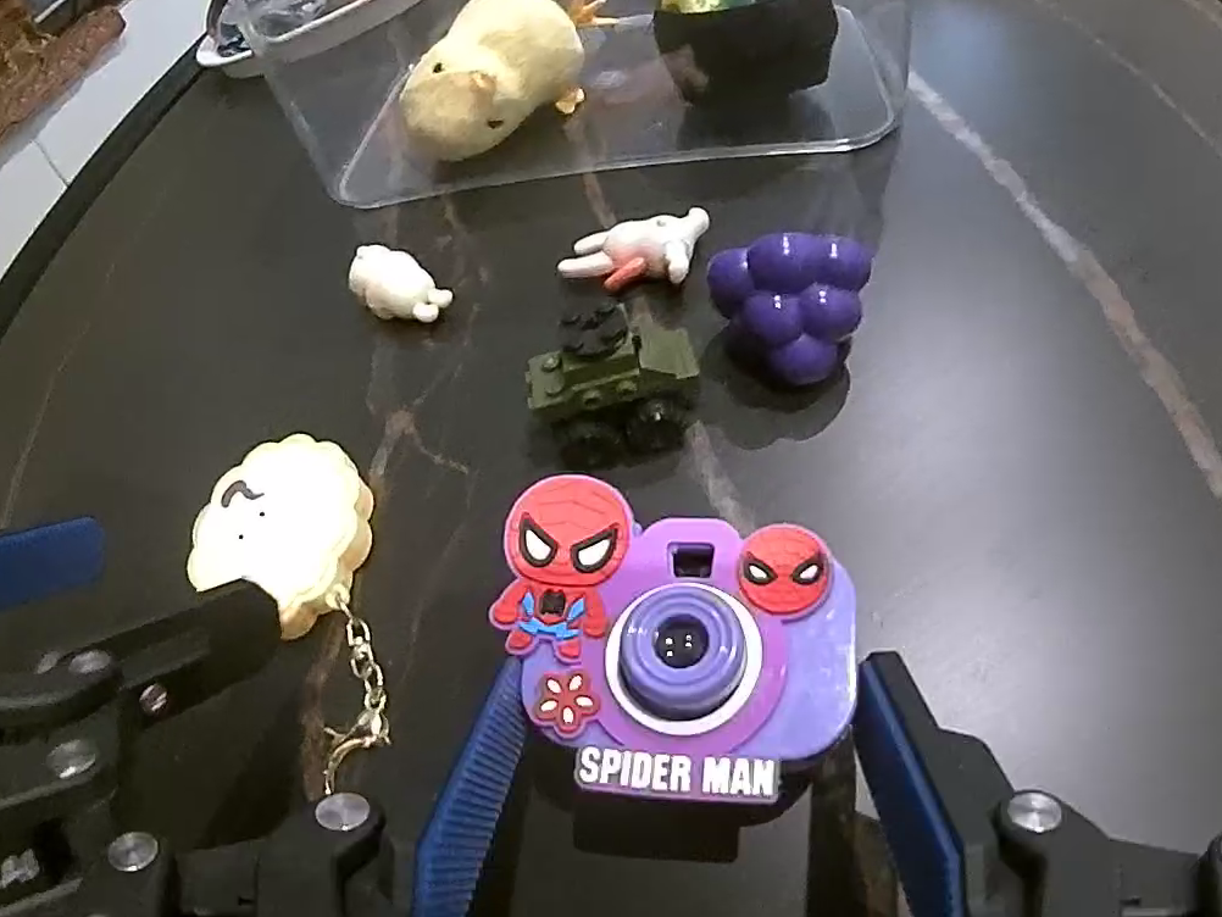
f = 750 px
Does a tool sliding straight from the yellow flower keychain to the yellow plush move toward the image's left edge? no
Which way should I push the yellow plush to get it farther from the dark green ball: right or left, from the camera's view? left
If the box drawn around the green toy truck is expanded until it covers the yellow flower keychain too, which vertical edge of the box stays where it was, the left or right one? right
